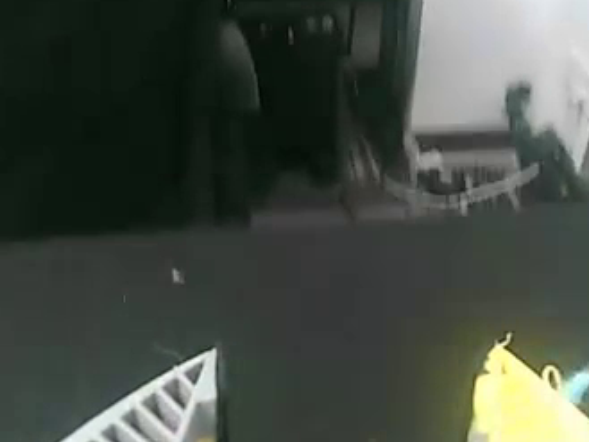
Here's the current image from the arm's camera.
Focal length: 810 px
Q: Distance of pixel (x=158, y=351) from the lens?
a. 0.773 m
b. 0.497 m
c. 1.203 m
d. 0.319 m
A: b.
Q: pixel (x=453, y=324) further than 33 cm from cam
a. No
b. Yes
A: b.
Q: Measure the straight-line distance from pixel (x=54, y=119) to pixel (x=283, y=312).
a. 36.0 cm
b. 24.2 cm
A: a.
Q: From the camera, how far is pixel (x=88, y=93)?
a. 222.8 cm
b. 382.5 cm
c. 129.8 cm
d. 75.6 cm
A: d.
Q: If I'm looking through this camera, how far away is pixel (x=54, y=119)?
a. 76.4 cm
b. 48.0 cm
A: a.
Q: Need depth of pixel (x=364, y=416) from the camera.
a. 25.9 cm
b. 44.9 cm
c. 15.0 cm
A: b.
